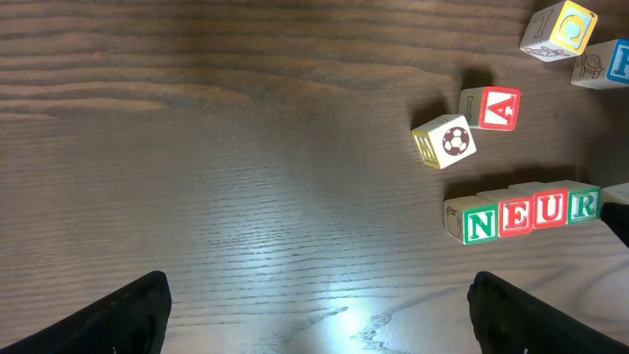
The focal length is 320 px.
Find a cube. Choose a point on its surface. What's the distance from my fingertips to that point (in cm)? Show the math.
Where the fingertips would meet: at (313, 290), depth ≈ 9.5 cm
Cube: at (560, 29), depth ≈ 22.7 cm
Forward = object depth − fingertip depth = 22.7 − 9.5 = 13.2 cm
Right of the fingertips ≈ 17.6 cm
Down from the fingertips ≈ -14.0 cm
Total distance = √(forward² + right² + down²) = √(13.2² + 17.6² + (-14.0)²) = 26.1 cm
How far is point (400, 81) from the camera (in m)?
0.25
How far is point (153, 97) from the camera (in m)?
0.23
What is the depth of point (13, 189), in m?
0.23
